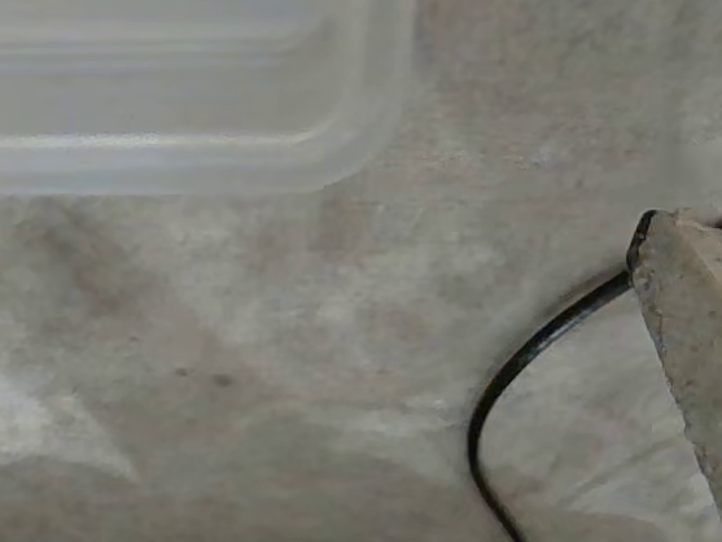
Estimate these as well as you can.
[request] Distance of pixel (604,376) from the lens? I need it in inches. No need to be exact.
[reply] 12 inches
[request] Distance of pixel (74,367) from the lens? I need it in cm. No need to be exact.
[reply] 29 centimeters
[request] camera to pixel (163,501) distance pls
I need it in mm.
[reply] 366 millimeters
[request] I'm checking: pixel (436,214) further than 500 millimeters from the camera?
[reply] Nope
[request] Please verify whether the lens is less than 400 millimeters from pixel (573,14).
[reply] Yep
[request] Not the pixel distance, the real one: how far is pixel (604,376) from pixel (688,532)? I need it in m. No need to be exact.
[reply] 0.15 meters
